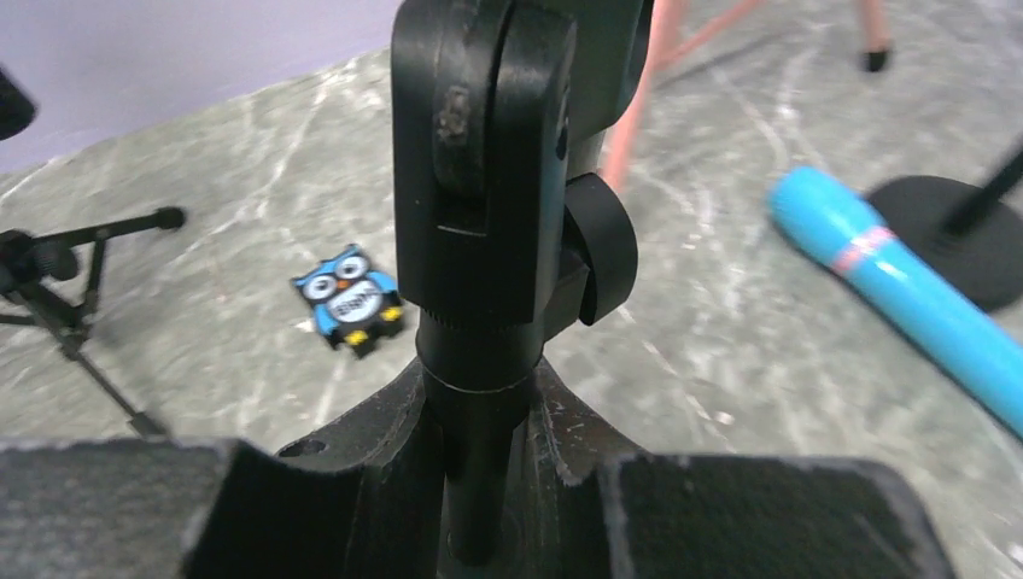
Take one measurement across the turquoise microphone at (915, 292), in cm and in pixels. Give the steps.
True span ≈ 3.5 cm
Endpoints: (891, 321), (933, 271)
Span in the image = √((933 − 891)² + (321 − 271)²) = 65 px
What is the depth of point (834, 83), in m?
0.45
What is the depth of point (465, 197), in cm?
7.1
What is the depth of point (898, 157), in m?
0.40
